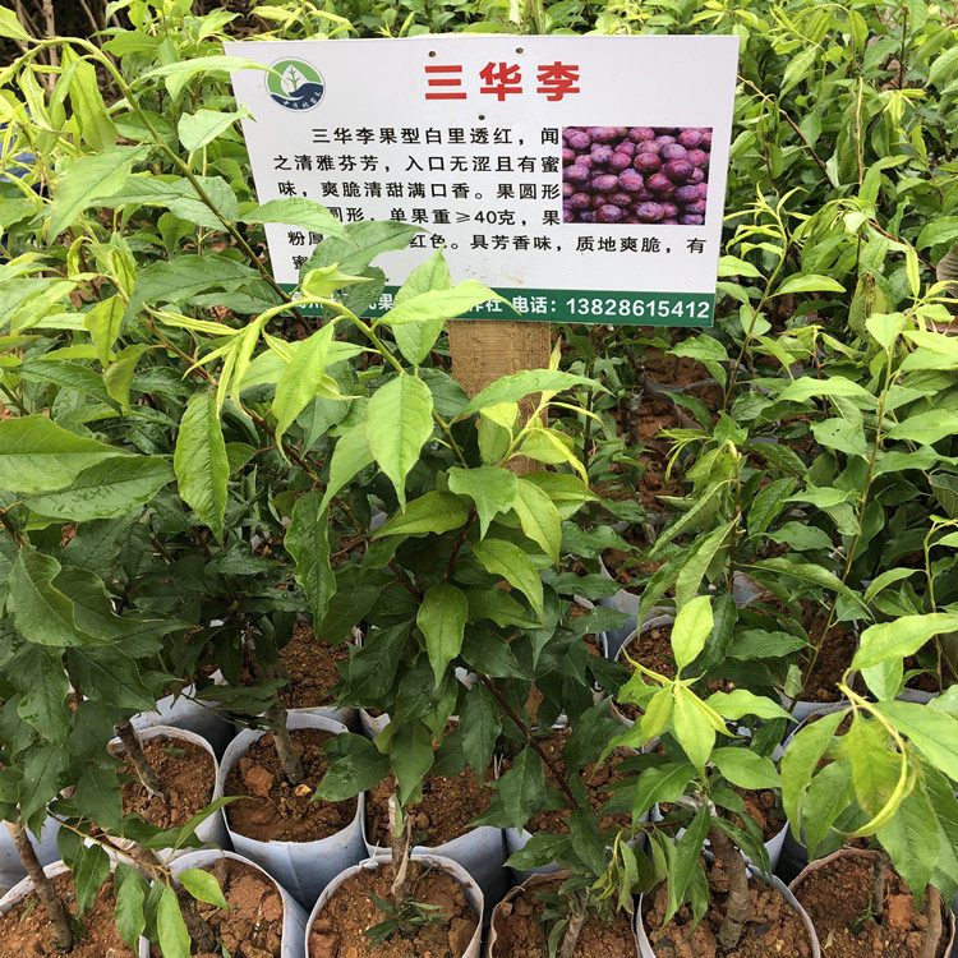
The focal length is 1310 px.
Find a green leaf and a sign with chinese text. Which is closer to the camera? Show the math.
Green leaf: at (106, 489), depth ≈ 77.0 cm
Sign with chinese text: at (510, 162), depth ≈ 94.0 cm
Comparison: 77.0 < 94.0
Closer: green leaf
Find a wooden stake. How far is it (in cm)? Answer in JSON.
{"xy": [496, 350], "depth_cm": 102.8}
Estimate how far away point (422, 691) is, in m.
0.89
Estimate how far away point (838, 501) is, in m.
0.88
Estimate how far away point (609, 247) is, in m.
0.96
